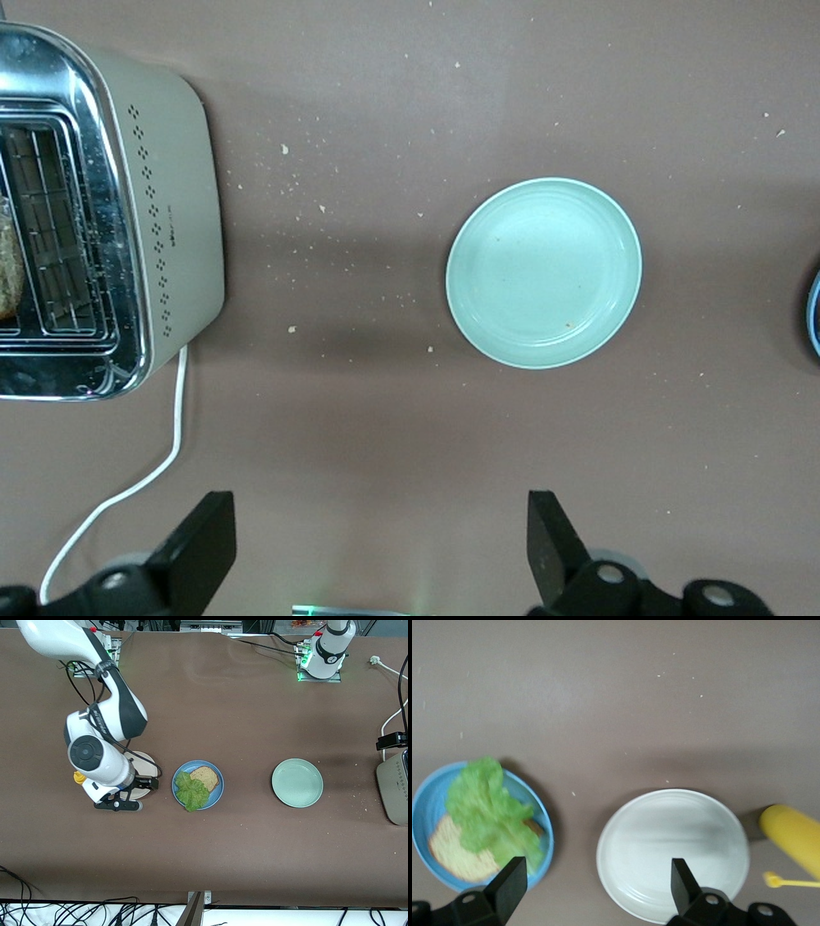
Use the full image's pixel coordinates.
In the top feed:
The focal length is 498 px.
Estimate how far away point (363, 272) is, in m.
0.52
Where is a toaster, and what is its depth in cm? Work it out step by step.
Location: (160, 231)
Edge pixels: (112, 54), (112, 397)
Apparent span = 397 − 54 = 343 px
Actual span ≈ 23.7 cm
Distance = focal length × actual span / apparent span = 498 × 23.7 / 343 = 34.4 cm
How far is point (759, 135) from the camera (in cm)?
48.4
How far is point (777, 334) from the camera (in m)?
0.55
